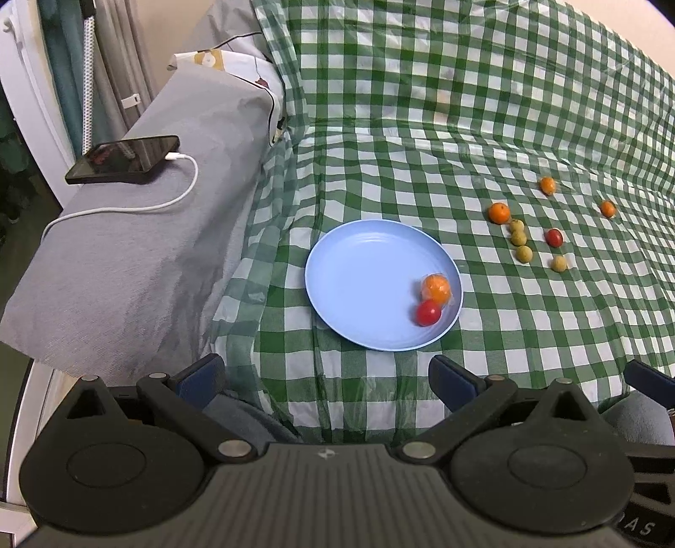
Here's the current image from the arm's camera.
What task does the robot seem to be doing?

It seems to be gathering small round fruit-like items onto a plate.

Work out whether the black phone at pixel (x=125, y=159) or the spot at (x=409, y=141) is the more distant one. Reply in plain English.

That would be the spot at (x=409, y=141).

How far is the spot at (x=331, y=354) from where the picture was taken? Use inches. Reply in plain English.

Close to 13.5 inches.

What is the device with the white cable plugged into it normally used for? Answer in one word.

Communication

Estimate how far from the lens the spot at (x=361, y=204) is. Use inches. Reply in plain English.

19.1 inches, roughly.

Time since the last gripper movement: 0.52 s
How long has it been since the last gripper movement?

It has been 0.52 s since the last gripper movement.

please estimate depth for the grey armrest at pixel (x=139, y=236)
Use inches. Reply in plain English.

Depth: 10.1 inches.

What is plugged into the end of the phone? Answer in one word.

Cable

